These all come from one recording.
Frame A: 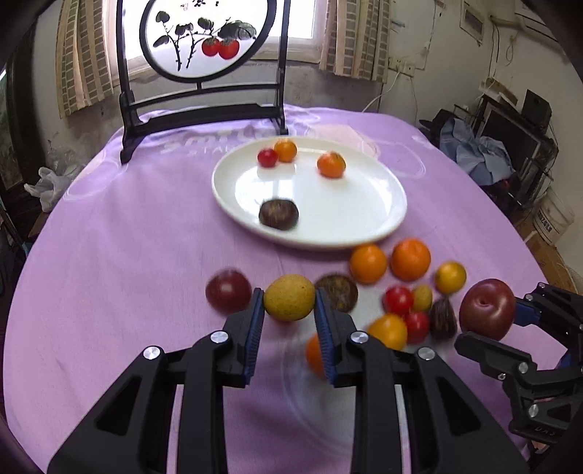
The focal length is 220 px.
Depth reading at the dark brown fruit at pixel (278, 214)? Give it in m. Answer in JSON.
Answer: {"answer_m": 0.228}
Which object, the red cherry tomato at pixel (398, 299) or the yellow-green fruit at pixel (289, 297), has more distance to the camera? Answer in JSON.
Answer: {"answer": "red cherry tomato"}
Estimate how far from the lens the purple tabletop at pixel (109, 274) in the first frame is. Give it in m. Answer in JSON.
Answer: {"answer_m": 0.190}
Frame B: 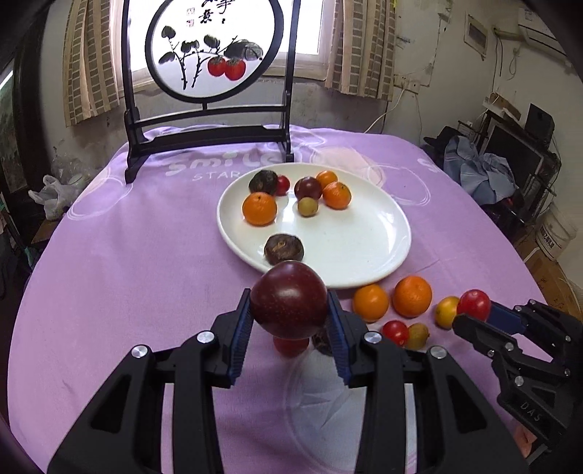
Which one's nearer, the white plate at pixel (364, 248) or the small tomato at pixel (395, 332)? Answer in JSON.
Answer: {"answer": "small tomato"}
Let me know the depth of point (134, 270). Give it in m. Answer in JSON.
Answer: {"answer_m": 0.226}
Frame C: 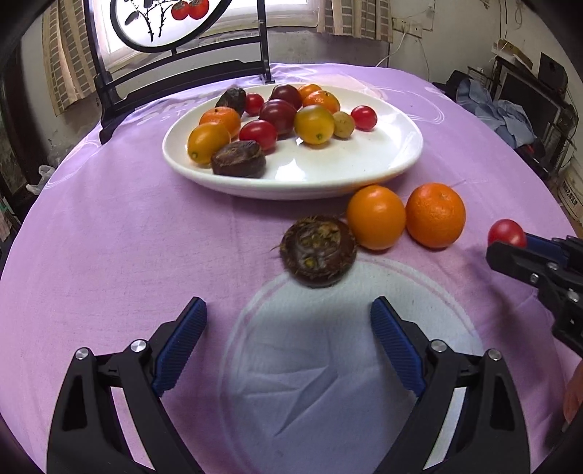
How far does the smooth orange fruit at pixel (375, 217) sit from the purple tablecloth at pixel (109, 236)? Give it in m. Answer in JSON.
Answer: {"answer_m": 0.209}
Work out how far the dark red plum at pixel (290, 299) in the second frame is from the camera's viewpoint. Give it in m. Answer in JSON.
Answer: {"answer_m": 0.095}
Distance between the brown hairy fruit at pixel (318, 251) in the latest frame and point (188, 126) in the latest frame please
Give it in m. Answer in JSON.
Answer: {"answer_m": 0.208}
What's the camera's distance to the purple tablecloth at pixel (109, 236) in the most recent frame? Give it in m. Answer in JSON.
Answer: {"answer_m": 0.152}
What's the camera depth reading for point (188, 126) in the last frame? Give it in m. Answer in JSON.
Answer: {"answer_m": 0.211}
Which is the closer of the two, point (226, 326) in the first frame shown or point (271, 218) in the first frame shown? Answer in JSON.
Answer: {"answer": "point (226, 326) in the first frame shown"}
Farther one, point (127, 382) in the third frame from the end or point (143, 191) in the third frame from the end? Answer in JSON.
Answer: {"answer": "point (143, 191) in the third frame from the end"}
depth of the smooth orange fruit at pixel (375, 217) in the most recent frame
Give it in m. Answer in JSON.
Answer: {"answer_m": 0.116}
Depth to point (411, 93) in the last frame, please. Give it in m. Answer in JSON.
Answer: {"answer_m": 0.321}
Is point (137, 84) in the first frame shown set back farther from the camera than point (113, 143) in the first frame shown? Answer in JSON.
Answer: {"answer": true}
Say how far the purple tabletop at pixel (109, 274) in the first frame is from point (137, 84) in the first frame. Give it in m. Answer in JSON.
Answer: {"answer_m": 1.060}
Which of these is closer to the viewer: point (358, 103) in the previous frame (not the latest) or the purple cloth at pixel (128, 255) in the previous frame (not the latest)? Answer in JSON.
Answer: {"answer": "purple cloth at pixel (128, 255) in the previous frame (not the latest)"}
